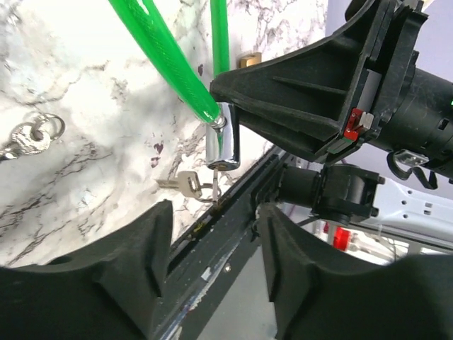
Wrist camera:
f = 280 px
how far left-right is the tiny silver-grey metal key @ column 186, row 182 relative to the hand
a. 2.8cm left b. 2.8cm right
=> a.
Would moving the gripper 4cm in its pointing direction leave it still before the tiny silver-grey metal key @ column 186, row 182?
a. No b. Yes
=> b.
